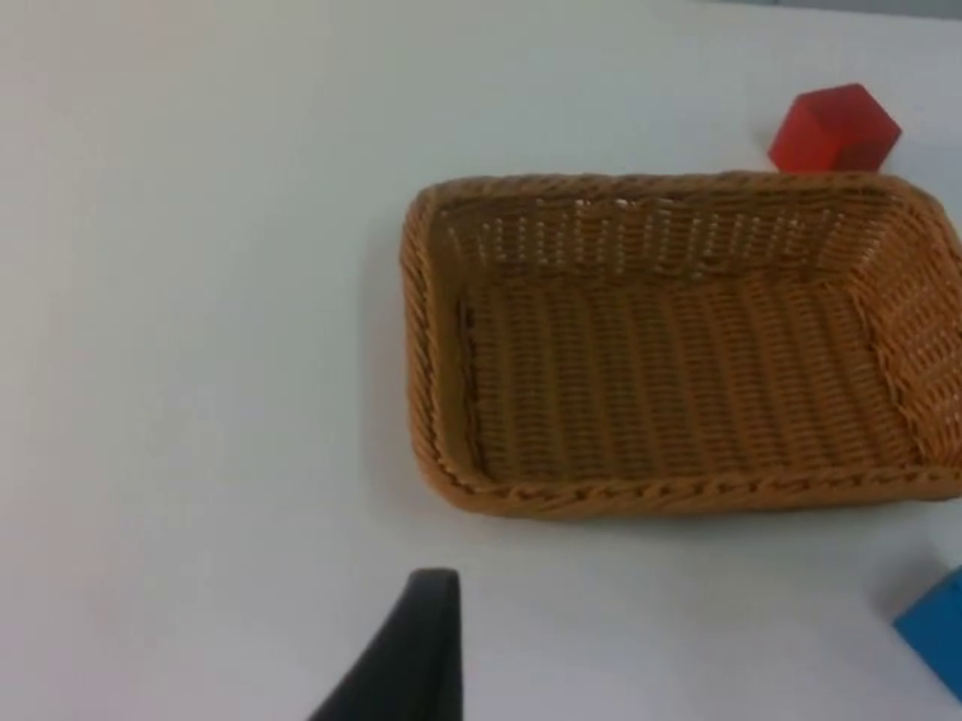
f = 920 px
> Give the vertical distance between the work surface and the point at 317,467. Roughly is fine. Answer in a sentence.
It's 0 cm up.
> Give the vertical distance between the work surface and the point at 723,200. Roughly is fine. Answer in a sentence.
It's 6 cm up.
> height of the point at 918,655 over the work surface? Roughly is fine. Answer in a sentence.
It's 0 cm up.
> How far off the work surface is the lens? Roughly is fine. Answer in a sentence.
It's 40 cm up.
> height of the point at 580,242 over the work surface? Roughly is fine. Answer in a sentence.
It's 3 cm up.
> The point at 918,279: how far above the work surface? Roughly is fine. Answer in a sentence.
It's 5 cm up.
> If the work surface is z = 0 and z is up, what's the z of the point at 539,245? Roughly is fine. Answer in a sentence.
Its height is 3 cm.
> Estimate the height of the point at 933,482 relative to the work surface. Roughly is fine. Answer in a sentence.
Its height is 6 cm.
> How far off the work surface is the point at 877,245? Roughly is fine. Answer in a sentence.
Its height is 4 cm.
